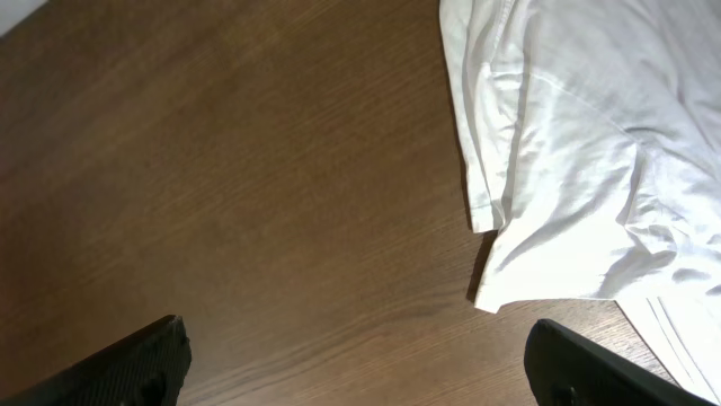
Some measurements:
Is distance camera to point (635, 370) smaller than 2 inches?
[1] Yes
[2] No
2
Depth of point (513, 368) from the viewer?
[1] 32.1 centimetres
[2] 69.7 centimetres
1
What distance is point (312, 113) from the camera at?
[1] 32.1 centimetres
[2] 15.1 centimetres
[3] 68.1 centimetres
1
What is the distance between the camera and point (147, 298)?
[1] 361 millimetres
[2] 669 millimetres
1
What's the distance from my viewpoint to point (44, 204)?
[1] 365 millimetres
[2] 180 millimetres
1
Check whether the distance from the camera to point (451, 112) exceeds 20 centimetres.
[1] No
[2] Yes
2
